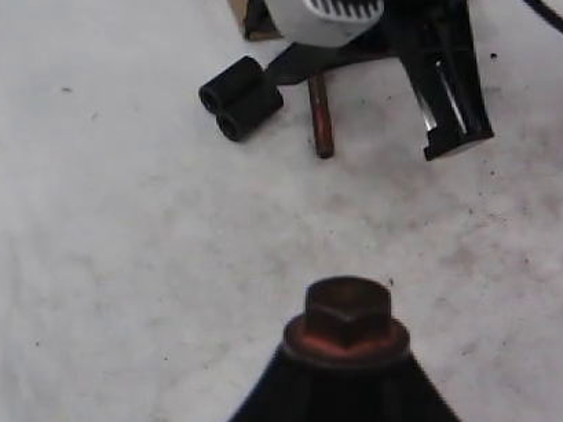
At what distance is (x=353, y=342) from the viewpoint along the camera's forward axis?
3.90 inches

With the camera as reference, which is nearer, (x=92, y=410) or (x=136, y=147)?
(x=92, y=410)

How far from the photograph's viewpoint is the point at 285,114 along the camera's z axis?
1.235ft

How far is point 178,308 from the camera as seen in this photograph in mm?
313

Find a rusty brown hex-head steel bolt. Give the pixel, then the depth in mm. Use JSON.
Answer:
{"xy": [344, 320], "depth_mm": 97}

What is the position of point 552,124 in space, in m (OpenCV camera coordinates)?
(0.164, -0.053, 0.401)

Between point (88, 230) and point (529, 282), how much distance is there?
8.68 inches

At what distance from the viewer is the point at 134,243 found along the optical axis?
32.7 cm

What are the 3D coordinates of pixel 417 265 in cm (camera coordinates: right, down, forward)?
(6.9, 2.8, 34.0)

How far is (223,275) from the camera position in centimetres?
32.4

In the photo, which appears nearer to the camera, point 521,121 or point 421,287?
point 421,287

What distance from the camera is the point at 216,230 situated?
0.335 meters

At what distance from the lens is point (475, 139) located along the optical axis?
9.54 inches

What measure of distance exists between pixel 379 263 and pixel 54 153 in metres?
0.169

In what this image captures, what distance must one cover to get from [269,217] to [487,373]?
0.130 m

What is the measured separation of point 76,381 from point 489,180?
9.21 inches

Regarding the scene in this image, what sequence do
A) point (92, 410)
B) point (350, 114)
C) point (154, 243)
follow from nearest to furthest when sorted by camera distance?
1. point (92, 410)
2. point (154, 243)
3. point (350, 114)

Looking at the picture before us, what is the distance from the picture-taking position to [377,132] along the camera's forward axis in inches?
14.92
